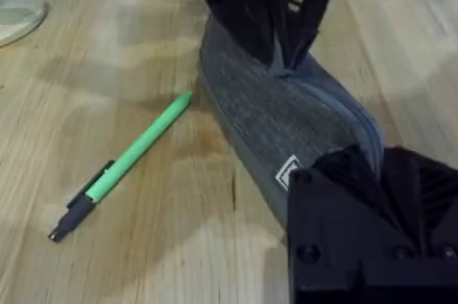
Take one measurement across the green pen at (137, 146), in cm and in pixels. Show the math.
Real span ~ 14.2 cm
Endpoints: (50, 238), (188, 93)
Apparent span = sqrt((188 - 50)**2 + (238 - 93)**2) = 200 px
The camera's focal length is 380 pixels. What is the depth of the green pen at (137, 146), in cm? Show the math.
Distance from the camera = focal length * real span / apparent span = 380 * 14.2 / 200 = 27.0 cm
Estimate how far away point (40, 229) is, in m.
0.251
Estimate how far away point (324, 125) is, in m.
0.200
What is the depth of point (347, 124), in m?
0.194
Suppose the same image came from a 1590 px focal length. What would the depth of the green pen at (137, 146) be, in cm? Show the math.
Distance from the camera = focal length * real span / apparent span = 1590 * 14.2 / 200 = 112.9 cm
